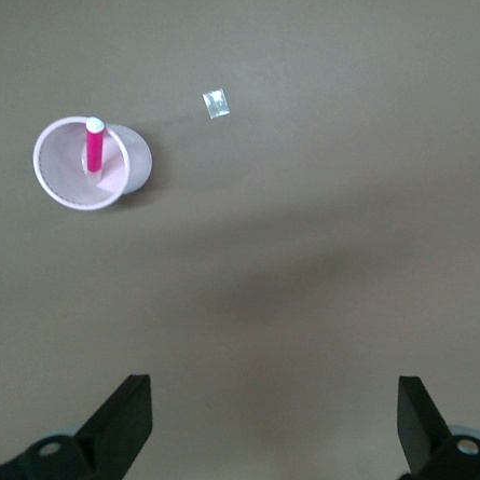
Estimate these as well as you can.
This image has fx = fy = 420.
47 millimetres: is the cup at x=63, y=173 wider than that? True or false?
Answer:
True.
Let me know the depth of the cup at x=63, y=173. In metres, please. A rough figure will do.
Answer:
It's 0.44 metres away.
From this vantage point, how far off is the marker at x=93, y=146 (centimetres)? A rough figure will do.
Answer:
That's 41 centimetres.
